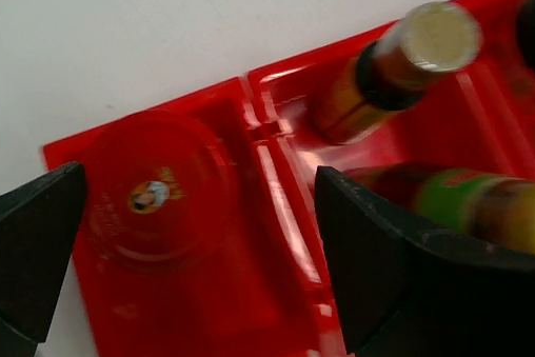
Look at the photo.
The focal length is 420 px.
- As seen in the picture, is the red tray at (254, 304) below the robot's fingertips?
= yes
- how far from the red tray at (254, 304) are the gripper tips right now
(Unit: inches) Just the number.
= 6.8
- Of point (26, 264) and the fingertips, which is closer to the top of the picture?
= the fingertips
